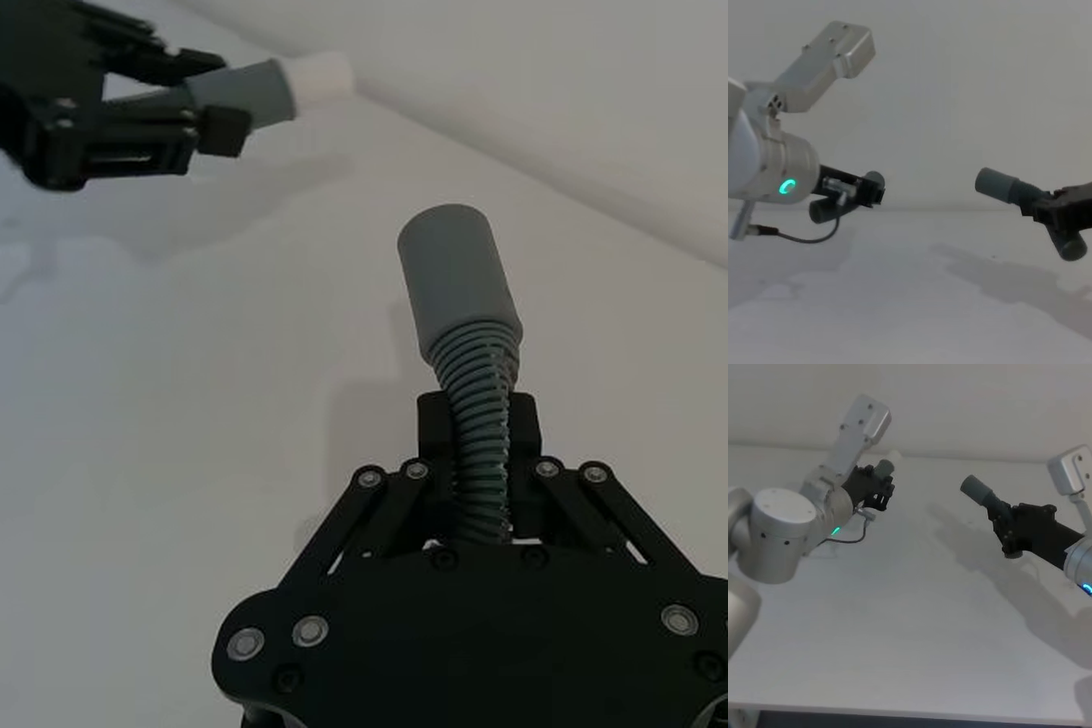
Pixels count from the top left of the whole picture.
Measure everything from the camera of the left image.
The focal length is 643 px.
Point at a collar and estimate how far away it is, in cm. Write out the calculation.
Location: (452, 273)
Edges: (409, 294), (504, 272)
Span in pixels = √((504 - 409)² + (294 - 272)²) = 98 px
Actual span ≈ 2.8 cm
Depth = focal length · actual span / span in pixels = 643 · 2.8 / 98 = 18.4 cm
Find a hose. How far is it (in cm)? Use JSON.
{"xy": [483, 419], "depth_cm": 16.1}
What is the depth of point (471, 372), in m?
0.169
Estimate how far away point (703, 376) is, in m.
0.295
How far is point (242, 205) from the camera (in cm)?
33.5
